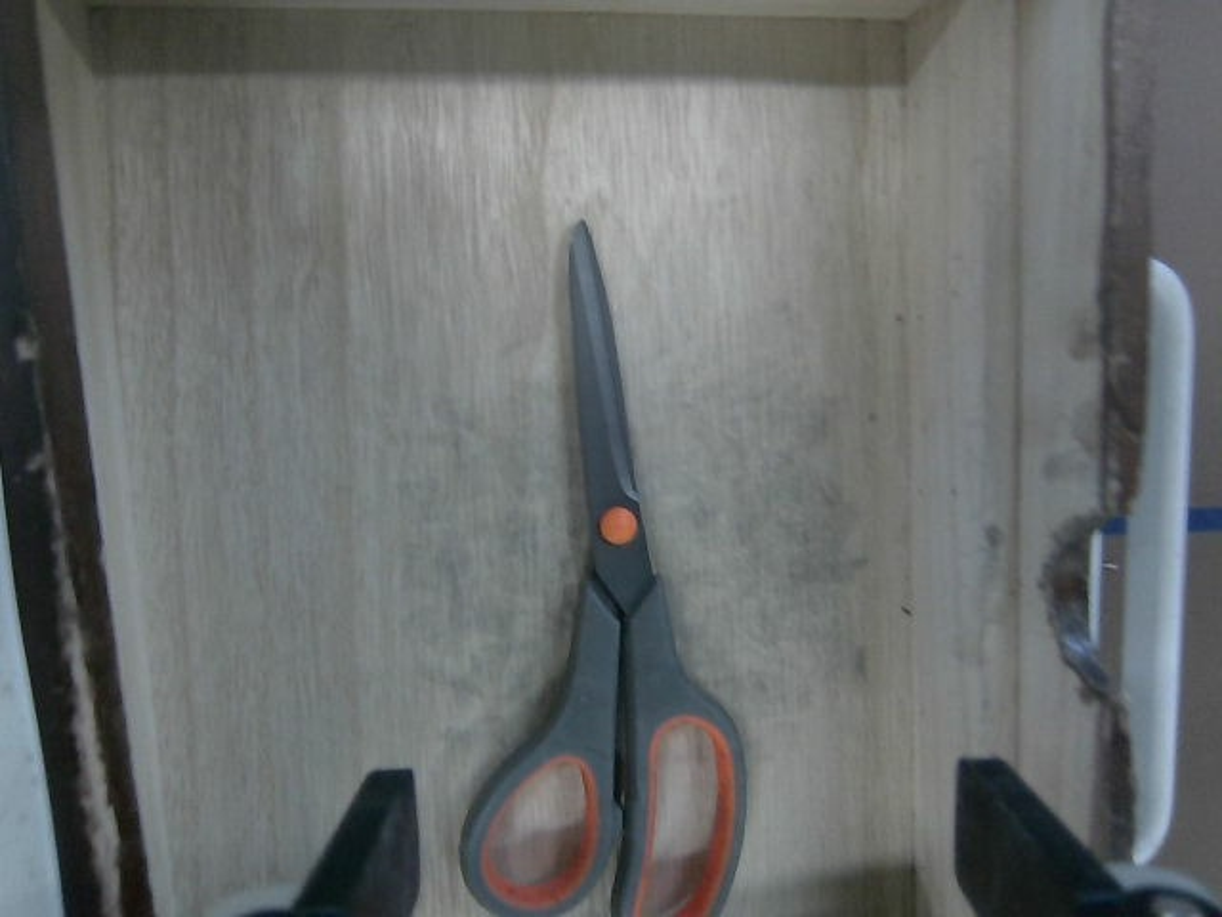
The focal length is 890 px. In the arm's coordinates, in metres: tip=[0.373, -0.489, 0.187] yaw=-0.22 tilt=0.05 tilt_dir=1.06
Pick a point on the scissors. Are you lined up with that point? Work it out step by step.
Scissors: pixel (631, 711)
Spot straight below the gripper: (657, 660)
Gap right in the image ≈ -0.008 m
Gap up in the image ≈ -0.014 m
Image right, in the arm's axes = (cos(yaw), sin(yaw)) = (cos(-0.22), sin(-0.22)) = (0.976, -0.218)
Image up, in the arm's axes = (-sin(yaw), cos(yaw)) = (0.218, 0.976)
Move = gap right × image right + gap up × image up = -0.008 × (0.976, -0.218) + (-0.014) × (0.218, 0.976) = (-0.011, -0.012) m
New position = tip + move = (0.373, -0.489) + (-0.011, -0.012) = (0.362, -0.501) m
Length of the move = √((-0.011)² + (-0.012)²) = 0.016 m
Lined up (within 0.02 m)? 0.016 < 0.02, so yes
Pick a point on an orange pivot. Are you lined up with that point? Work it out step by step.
Orange pivot: pixel (617, 526)
Spot straight below the gripper: (657, 660)
Gap right in the image ≈ -0.010 m
Gap up in the image ≈ 0.037 m
Image right, in the arm's axes = (cos(yaw), sin(yaw)) = (cos(-0.22), sin(-0.22)) = (0.976, -0.218)
Image up, in the arm's axes = (-sin(yaw), cos(yaw)) = (0.218, 0.976)
Move = gap right × image right + gap up × image up = -0.010 × (0.976, -0.218) + 0.037 × (0.218, 0.976) = (-0.002, 0.038) m
New position = tip + move = (0.373, -0.489) + (-0.002, 0.038) = (0.371, -0.451) m
Length of the move = √((-0.002)² + 0.038²) = 0.038 m
Lined up (within 0.02 m)? 0.038 ≥ 0.02, so no
